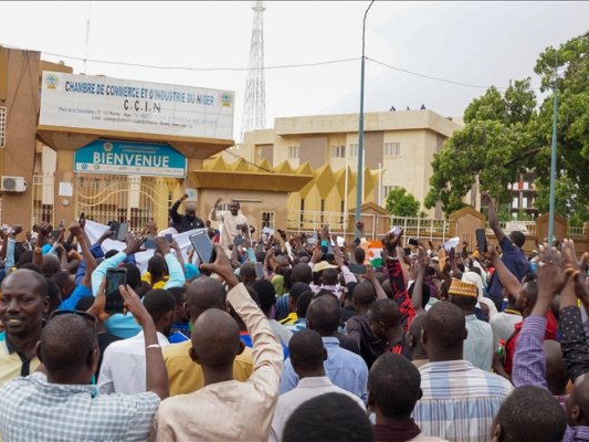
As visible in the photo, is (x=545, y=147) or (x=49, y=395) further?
(x=545, y=147)

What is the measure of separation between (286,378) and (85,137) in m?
21.5

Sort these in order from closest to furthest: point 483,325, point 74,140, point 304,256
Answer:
1. point 483,325
2. point 304,256
3. point 74,140

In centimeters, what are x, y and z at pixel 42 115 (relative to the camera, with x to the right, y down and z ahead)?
(-807, -338, 2382)

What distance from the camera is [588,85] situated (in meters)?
26.4

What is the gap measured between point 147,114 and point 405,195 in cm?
2556

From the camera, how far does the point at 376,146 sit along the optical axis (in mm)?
54438

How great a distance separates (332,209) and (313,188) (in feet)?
6.33

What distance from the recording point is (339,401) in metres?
2.32

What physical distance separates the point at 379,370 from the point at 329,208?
3993 centimetres

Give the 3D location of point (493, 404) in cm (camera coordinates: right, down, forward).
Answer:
(93, 86, 346)

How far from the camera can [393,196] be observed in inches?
1809

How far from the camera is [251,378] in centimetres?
308

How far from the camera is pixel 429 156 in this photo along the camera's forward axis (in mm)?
52888

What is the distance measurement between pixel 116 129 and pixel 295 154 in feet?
111

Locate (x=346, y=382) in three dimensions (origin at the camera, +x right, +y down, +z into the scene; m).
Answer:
(0.30, 0.94, 4.32)

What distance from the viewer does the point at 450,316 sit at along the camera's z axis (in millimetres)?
3652

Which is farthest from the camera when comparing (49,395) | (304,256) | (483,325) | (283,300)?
(304,256)

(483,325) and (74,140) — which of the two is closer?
(483,325)

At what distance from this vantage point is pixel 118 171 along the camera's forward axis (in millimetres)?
24922

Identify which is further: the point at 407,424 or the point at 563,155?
the point at 563,155

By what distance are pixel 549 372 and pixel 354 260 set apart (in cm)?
651

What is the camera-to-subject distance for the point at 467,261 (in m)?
12.7
